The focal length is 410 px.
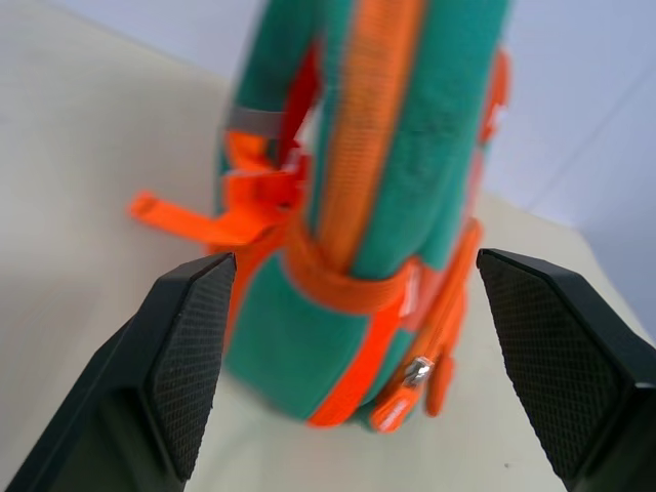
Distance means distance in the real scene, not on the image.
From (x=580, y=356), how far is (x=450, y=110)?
58 millimetres

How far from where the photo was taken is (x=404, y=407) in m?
0.19

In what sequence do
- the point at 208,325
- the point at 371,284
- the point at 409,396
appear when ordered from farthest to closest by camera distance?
the point at 409,396 → the point at 371,284 → the point at 208,325

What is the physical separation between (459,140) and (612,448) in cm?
6.9

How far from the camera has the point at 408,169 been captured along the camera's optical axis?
101 mm

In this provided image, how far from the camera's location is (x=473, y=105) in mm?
97

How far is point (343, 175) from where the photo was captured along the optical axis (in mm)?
105

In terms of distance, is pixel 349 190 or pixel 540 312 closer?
pixel 540 312

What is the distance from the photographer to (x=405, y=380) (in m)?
0.19

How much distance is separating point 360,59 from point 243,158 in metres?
0.14

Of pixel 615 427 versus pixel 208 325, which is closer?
pixel 615 427

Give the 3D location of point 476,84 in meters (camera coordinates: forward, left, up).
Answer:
(0.094, -0.035, 0.038)

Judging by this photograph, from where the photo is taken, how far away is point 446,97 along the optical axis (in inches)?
3.67

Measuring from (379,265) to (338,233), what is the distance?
0.01 m

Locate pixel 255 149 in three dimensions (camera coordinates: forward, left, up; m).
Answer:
(0.221, 0.038, 0.053)

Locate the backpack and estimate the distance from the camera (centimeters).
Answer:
(380, 206), 10.6 centimeters

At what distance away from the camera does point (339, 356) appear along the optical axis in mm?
143

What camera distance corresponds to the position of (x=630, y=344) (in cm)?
6.2
